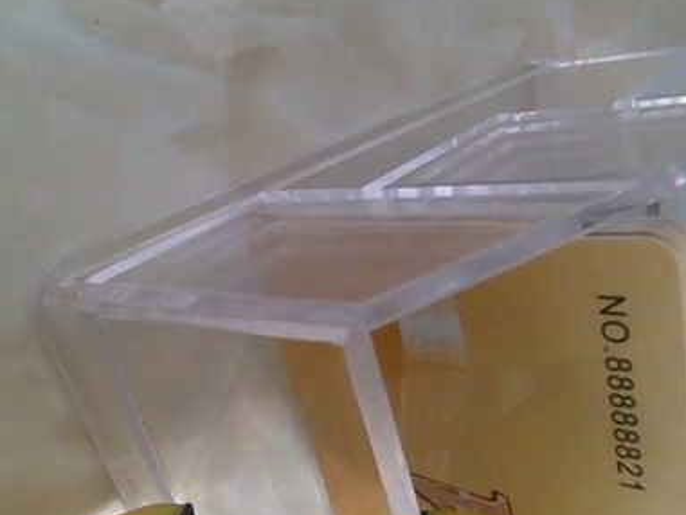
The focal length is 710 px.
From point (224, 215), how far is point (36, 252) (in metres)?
0.026

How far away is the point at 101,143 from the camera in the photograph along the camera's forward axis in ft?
0.293

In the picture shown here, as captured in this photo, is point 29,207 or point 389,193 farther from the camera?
point 389,193

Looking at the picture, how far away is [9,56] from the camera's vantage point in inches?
3.22

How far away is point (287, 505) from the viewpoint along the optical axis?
0.380 feet

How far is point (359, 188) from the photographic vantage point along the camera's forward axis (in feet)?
0.368

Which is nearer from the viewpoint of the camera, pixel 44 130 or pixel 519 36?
pixel 44 130

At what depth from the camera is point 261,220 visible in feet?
0.338

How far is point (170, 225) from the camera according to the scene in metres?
0.096

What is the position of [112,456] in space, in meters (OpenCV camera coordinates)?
(-0.032, 0.028, 0.097)

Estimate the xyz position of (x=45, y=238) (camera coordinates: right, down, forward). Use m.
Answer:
(-0.037, -0.002, 0.087)

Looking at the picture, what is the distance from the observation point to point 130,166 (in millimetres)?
92

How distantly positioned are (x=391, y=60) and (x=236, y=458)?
6.7 centimetres

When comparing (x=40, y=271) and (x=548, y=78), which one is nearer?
(x=40, y=271)

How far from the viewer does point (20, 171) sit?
0.085m

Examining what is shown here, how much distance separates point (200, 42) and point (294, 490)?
0.235 ft

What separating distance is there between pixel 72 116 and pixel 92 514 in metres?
0.055
